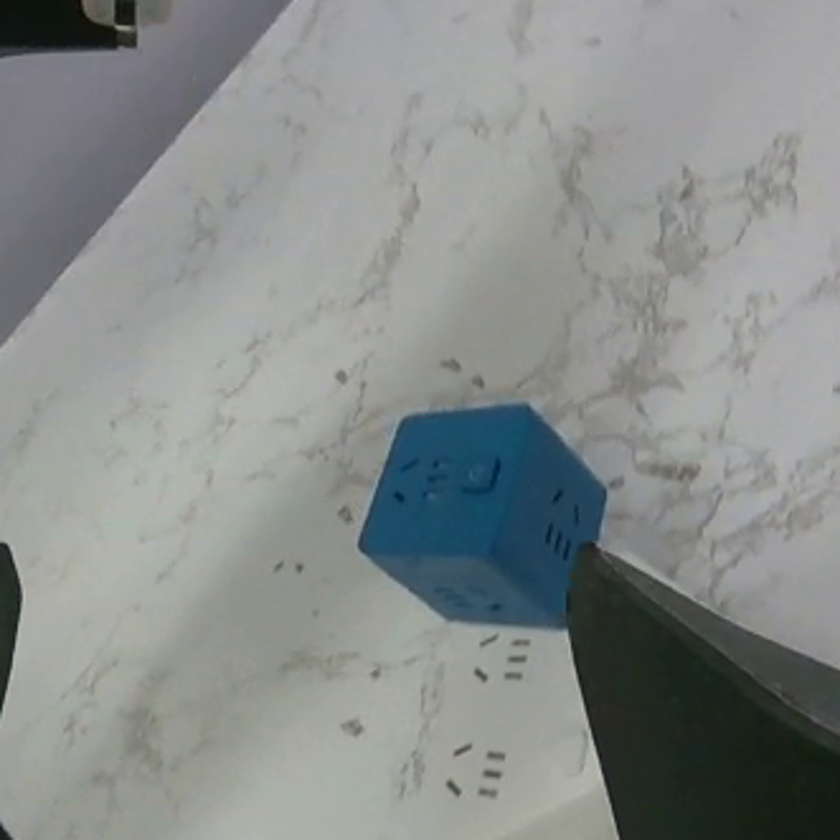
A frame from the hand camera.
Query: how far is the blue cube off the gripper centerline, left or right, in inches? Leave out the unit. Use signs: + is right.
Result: +2.4
